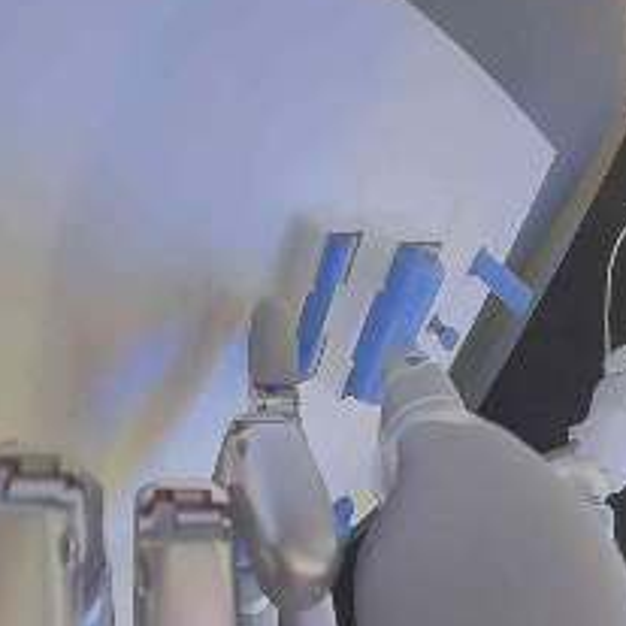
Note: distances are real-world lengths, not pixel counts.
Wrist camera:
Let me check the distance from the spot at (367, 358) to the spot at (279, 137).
approximately 3.6 inches

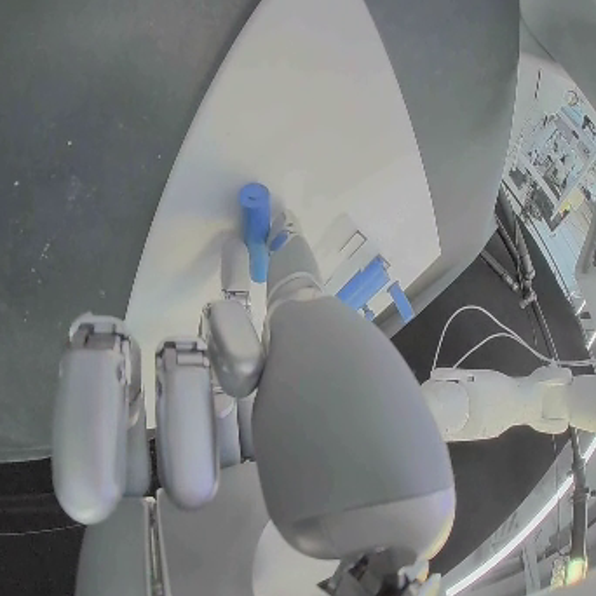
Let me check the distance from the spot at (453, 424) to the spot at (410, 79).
approximately 16.4 inches

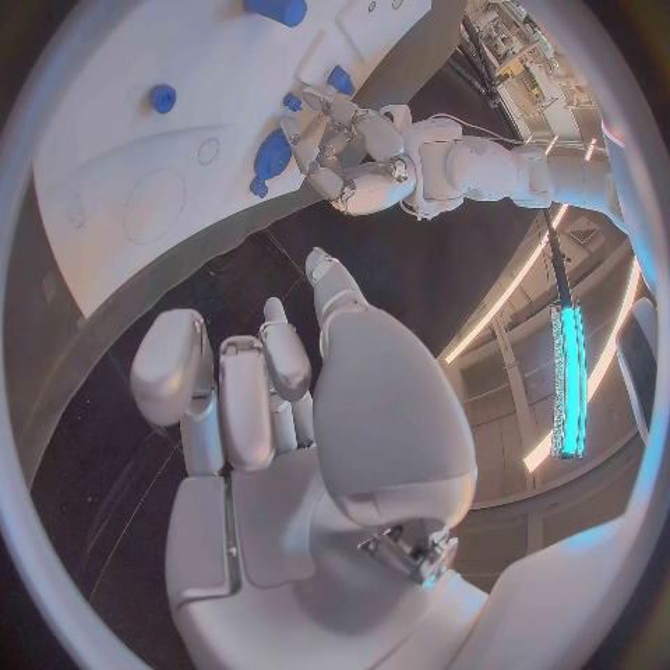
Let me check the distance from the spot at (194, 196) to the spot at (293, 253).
approximately 29.1 inches

